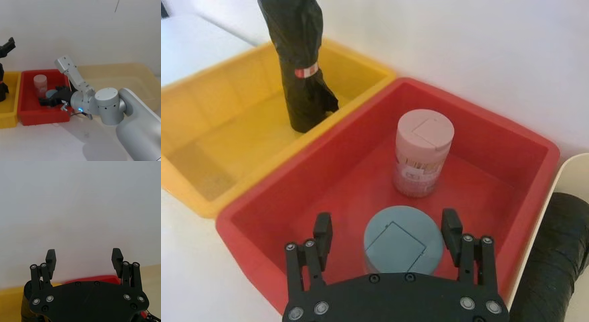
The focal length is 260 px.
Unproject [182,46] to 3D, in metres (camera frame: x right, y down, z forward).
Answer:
(-0.346, -0.206, 0.466)

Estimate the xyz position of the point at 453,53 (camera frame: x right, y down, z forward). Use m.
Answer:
(0.080, -0.110, 0.268)

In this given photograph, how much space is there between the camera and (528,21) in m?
0.213

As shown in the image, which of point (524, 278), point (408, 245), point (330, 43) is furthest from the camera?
point (330, 43)

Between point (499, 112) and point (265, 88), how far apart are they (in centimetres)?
30.0

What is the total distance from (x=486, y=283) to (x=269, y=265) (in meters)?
0.126

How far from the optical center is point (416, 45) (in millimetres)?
288

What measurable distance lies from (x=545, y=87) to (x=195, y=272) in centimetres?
35.0

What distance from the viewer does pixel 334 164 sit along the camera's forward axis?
0.260 meters

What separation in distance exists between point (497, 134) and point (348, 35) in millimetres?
220

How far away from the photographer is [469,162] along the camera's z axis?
305mm

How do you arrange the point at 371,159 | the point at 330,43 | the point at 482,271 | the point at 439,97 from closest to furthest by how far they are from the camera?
the point at 482,271 → the point at 439,97 → the point at 371,159 → the point at 330,43

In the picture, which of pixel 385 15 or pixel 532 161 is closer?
pixel 532 161

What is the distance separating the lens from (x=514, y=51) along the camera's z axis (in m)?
0.233

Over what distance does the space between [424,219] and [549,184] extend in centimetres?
11.6

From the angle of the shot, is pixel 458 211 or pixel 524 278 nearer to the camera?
pixel 524 278

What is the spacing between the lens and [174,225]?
24.9 cm

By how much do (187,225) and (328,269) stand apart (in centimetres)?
14.5

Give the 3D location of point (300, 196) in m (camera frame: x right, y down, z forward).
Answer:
(-0.069, 0.032, 0.240)

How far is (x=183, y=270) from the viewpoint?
0.744 feet

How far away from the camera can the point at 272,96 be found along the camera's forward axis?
373 millimetres

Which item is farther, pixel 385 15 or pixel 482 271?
pixel 385 15

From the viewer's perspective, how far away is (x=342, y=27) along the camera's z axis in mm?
335
